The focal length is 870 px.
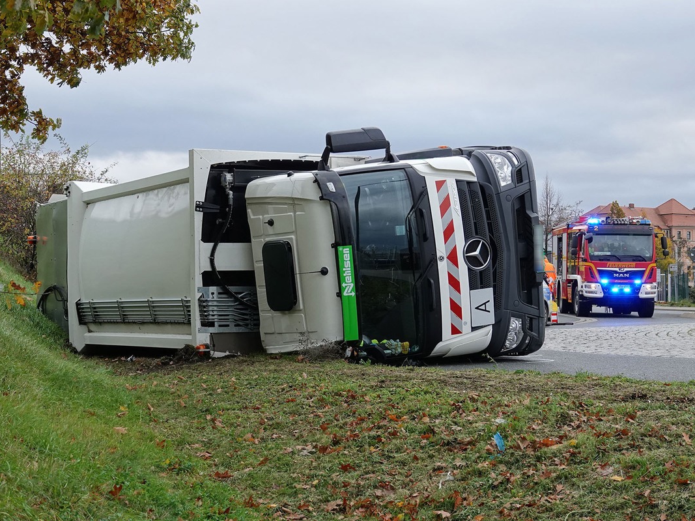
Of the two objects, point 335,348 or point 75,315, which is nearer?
point 335,348

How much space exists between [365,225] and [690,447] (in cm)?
515

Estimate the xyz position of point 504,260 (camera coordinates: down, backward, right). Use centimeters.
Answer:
(0, -964, 173)

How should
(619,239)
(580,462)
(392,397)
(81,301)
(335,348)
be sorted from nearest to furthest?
1. (580,462)
2. (392,397)
3. (335,348)
4. (81,301)
5. (619,239)

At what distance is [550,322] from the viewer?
68.3 ft

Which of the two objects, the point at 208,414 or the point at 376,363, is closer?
the point at 208,414

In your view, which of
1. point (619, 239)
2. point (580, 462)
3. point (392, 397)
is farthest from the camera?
point (619, 239)

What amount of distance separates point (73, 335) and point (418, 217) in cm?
588

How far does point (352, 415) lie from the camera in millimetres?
6219

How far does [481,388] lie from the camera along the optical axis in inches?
270

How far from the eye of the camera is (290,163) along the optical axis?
33.6 ft

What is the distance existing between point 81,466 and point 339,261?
183 inches

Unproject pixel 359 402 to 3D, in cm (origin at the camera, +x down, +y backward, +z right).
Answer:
(106, -652, 9)

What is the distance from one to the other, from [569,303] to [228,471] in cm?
2550

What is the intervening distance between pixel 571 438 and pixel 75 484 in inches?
105

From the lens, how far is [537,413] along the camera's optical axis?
5480 millimetres

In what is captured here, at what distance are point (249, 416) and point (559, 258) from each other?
24.8 metres

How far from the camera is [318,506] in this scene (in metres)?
4.81

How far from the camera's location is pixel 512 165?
395 inches

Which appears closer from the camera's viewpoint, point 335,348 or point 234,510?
point 234,510

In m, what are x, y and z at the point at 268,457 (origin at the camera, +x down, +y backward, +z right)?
(1.29, -5.69, -0.51)

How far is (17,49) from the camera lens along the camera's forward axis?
8296mm

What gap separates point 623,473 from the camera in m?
4.31
